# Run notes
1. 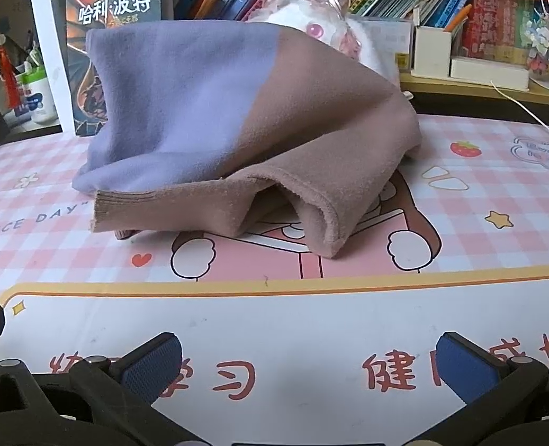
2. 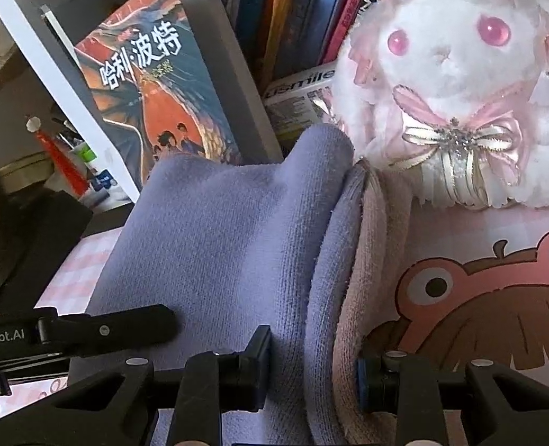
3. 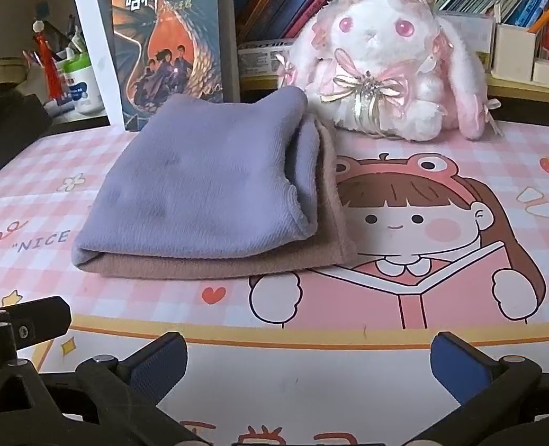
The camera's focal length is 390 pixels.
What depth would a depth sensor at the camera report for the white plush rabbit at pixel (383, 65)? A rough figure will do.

361 millimeters

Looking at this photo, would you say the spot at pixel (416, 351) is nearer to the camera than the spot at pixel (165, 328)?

yes

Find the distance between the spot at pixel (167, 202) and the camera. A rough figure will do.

277 millimeters

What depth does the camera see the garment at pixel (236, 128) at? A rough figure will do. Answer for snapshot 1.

321 millimeters

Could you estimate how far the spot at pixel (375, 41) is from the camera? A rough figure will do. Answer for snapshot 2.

230 millimeters

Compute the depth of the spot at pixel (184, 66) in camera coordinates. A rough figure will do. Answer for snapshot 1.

361 millimeters

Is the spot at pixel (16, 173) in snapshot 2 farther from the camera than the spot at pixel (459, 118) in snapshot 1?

yes

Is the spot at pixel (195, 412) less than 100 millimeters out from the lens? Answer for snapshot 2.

yes

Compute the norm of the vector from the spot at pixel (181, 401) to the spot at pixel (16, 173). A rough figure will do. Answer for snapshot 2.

665 millimeters

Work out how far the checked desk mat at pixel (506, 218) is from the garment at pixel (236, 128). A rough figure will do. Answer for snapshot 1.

244 millimeters

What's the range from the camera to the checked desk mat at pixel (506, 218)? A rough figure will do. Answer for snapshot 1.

300 millimeters

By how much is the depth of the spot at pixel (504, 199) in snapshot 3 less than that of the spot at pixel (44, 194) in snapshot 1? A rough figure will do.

101 millimeters

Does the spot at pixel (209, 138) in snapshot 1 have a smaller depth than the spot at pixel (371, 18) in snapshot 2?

no

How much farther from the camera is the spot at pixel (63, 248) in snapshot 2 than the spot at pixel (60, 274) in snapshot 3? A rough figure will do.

250 millimeters

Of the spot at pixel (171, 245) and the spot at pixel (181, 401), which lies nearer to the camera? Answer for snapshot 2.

the spot at pixel (181, 401)

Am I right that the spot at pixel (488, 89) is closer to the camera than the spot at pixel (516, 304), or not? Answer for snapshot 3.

no

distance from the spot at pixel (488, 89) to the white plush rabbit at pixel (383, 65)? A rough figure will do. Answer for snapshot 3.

173 millimeters

